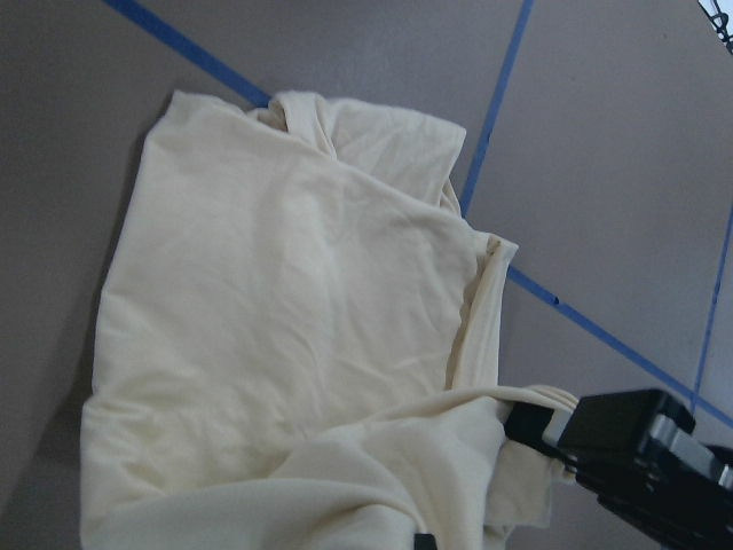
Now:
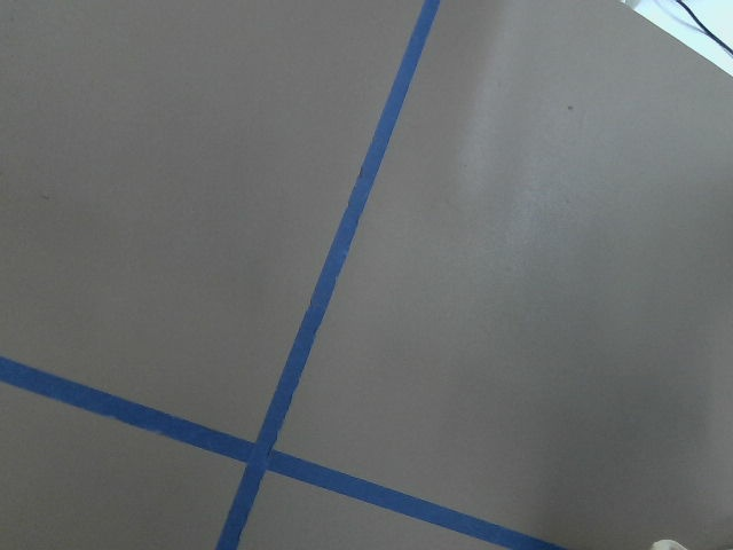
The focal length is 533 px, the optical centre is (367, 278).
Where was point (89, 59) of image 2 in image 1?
out of view
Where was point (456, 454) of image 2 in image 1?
out of view
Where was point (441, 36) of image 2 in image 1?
out of view
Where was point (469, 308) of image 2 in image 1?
out of view
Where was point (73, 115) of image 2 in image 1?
out of view
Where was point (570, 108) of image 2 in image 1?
out of view
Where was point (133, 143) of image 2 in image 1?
out of view
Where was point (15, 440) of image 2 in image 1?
out of view
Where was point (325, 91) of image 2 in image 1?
out of view
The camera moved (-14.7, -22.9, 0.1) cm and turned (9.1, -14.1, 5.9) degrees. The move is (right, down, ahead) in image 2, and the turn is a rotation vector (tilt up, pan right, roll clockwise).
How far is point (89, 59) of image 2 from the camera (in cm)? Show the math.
Same point in image 1: out of view, so can't triangulate
Depth ~ 27.4 cm
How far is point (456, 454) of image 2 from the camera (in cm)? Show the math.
Same point in image 1: out of view, so can't triangulate
Depth ~ 29.9 cm
